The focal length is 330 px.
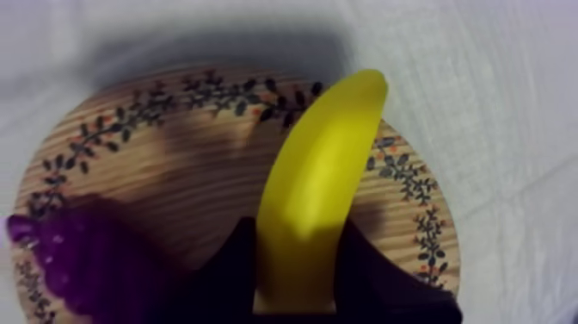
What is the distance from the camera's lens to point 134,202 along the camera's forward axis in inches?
6.82

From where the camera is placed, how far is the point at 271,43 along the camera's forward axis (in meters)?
0.190

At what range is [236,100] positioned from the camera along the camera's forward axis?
17.0 centimetres

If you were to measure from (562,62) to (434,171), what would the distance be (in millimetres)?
177

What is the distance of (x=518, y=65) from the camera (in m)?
0.209

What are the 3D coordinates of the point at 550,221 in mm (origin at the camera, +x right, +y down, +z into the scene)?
(229, 50, 222)

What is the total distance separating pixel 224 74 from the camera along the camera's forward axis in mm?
166

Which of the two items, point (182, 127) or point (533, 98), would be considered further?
point (533, 98)

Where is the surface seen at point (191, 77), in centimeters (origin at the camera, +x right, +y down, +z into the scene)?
(-5.1, -4.6, 16.5)

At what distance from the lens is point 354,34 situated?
0.194m

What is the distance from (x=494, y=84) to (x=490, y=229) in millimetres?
109

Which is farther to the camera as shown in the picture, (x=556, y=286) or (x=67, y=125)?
(x=556, y=286)

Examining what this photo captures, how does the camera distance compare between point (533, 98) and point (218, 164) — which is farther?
point (533, 98)

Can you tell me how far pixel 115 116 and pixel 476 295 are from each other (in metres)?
0.284

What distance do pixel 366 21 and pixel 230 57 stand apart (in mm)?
89

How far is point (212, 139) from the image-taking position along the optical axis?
173 mm

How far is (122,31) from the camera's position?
185mm

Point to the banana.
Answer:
(322, 164)

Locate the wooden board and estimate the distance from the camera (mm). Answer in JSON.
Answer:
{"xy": [172, 164], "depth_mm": 174}
